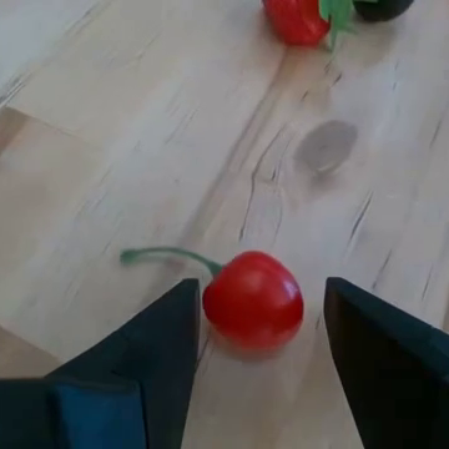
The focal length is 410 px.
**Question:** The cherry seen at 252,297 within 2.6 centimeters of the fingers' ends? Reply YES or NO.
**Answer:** YES

